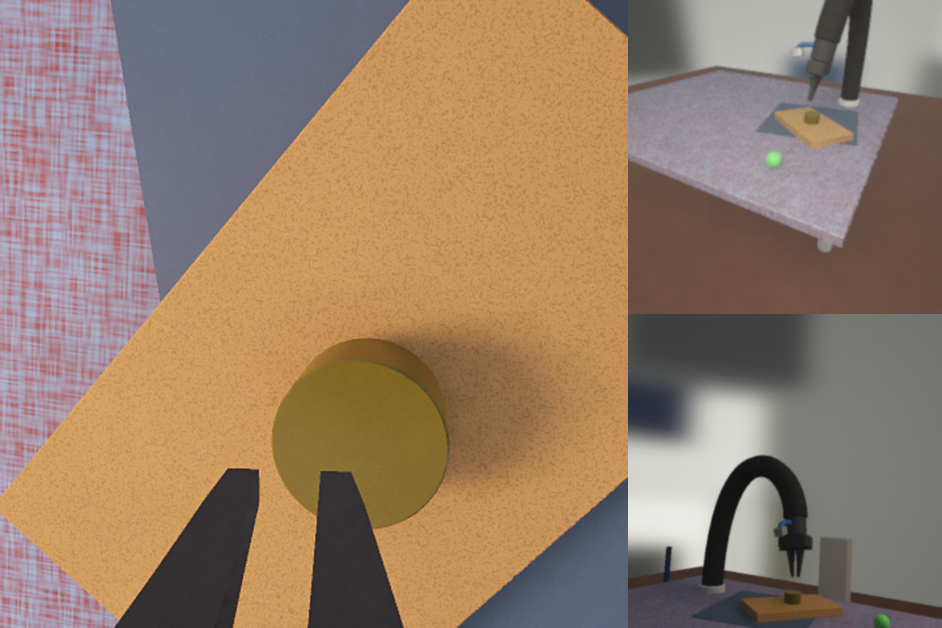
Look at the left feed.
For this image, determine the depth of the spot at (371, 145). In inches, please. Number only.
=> 7.4
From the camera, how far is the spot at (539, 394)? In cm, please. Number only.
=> 19.0
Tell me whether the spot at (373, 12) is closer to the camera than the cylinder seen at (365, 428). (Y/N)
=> N
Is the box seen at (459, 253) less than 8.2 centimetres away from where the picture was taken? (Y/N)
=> N
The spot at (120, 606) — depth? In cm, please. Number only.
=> 22.9
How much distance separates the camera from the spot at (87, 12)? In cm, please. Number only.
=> 22.2
